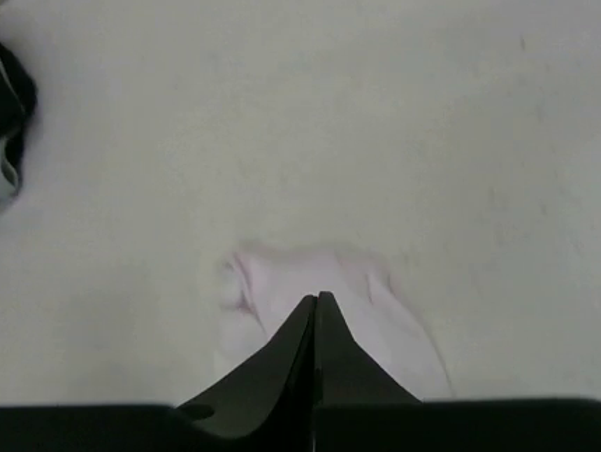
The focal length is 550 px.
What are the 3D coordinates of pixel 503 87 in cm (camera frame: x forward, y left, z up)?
(27.1, -10.2, 7.0)

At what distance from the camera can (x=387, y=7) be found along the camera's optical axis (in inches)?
12.79

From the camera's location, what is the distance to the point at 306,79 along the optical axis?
0.356 meters

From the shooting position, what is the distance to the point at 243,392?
3.32 inches

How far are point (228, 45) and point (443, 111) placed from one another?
19.0 cm

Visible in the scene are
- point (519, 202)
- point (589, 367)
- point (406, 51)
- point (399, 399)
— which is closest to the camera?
point (399, 399)

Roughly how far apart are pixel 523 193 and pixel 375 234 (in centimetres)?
8.3

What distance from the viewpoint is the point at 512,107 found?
0.267 meters

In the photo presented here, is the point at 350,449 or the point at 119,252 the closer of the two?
the point at 350,449

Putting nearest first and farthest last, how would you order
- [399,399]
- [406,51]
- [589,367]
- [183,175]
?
1. [399,399]
2. [589,367]
3. [406,51]
4. [183,175]

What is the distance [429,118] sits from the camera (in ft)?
0.967

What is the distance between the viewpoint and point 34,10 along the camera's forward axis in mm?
632

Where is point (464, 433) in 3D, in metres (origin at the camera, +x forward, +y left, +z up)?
(0.032, -0.010, -0.012)

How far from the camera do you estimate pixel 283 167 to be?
14.01 inches

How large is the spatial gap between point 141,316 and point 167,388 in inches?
2.40

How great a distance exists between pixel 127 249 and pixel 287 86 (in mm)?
188

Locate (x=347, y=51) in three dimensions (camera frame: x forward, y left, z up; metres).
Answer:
(0.339, -0.029, 0.108)

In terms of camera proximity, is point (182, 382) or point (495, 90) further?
point (182, 382)

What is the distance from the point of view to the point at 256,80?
0.385 m

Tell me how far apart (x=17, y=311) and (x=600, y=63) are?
0.533 meters

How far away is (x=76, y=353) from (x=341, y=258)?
0.907 ft

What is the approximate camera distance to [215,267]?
380 millimetres

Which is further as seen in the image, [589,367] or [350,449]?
[589,367]
